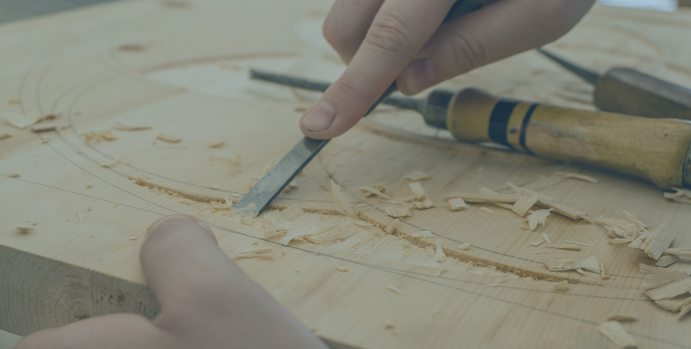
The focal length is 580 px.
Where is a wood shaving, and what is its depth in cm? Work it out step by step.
Position in the image: (483, 198)
Endpoints: (446, 196), (520, 198)
Apparent size = sqrt((520 - 446)**2 + (198 - 196)**2) = 74 px
Real size ~ 2.6 cm
Distance = focal length * real size / apparent size = 580 * 2.6 / 74 = 20.4 cm
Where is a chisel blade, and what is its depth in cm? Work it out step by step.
Position in the image: (288, 169)
Endpoints: (237, 208), (394, 82)
Apparent size = sqrt((394 - 237)**2 + (208 - 82)**2) = 201 px
Real size ~ 6.9 cm
Distance = focal length * real size / apparent size = 580 * 6.9 / 201 = 19.9 cm
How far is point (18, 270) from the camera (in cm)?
16.8
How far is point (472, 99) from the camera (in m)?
0.233
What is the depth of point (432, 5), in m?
0.206
